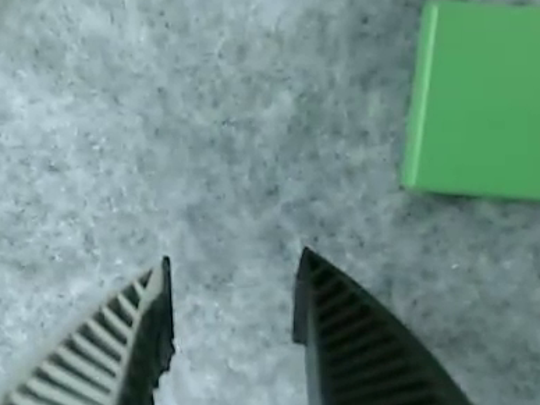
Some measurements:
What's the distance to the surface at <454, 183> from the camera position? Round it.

12 cm from the camera.

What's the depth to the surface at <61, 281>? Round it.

About 14 cm from the camera.

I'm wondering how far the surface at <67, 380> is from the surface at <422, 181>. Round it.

7 cm

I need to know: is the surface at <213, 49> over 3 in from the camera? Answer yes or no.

Yes

